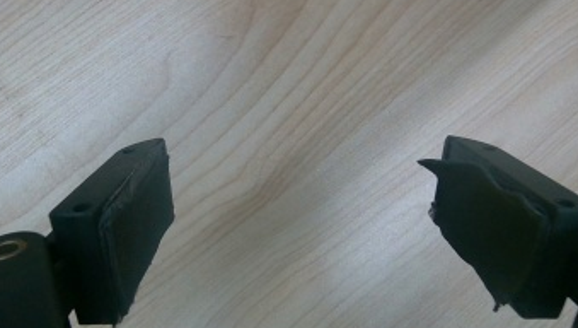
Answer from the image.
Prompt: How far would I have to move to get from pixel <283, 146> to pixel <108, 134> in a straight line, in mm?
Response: 81

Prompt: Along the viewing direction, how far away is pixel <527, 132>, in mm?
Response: 185

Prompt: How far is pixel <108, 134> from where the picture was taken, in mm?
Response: 168

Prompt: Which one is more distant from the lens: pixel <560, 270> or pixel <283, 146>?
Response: pixel <283, 146>

